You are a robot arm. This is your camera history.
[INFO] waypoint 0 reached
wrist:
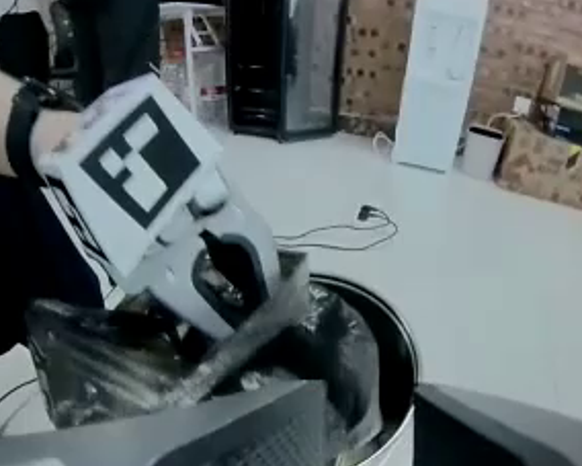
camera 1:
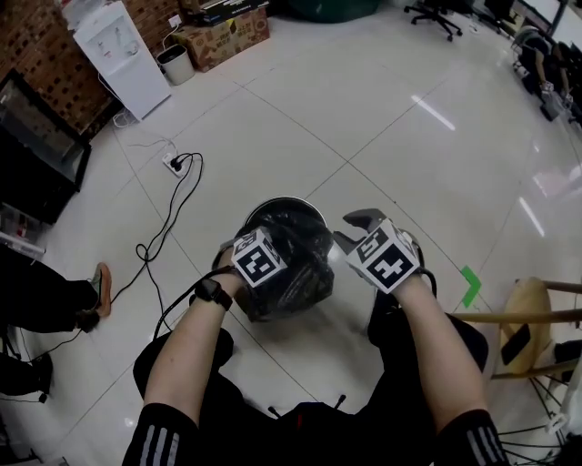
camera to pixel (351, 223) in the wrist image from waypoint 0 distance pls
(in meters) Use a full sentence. The distance from the camera to pixel (351, 223) in the wrist image from waypoint 0 comes out to 1.0 metres.
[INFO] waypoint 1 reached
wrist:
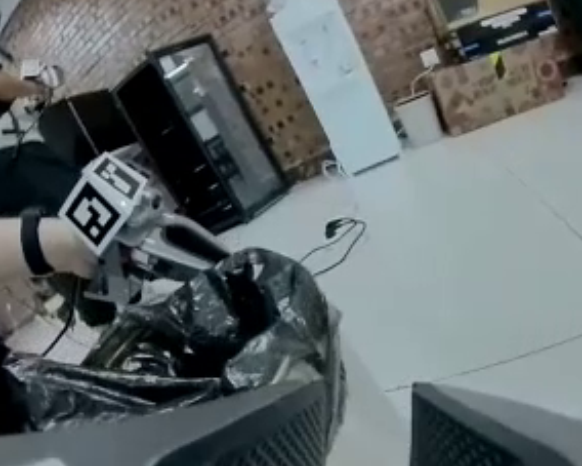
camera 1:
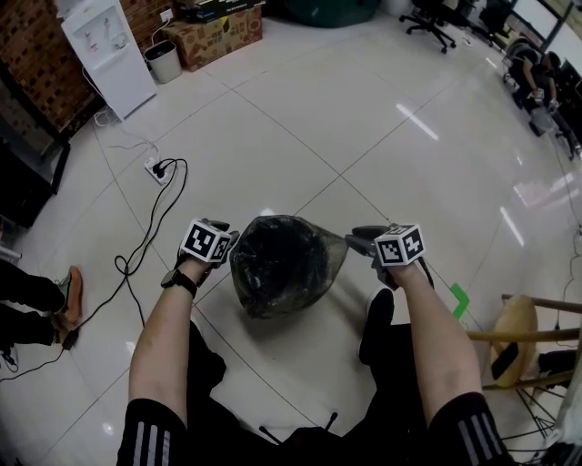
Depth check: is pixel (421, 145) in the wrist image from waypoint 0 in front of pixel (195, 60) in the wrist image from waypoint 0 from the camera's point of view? yes
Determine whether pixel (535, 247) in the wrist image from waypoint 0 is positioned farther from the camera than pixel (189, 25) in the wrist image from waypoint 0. no
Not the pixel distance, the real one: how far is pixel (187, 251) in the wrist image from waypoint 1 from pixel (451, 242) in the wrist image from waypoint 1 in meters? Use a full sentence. The real-world distance between pixel (187, 251) in the wrist image from waypoint 1 and pixel (451, 242) in the wrist image from waypoint 1 is approximately 0.5 metres.
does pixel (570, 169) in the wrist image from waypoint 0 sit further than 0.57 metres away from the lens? yes
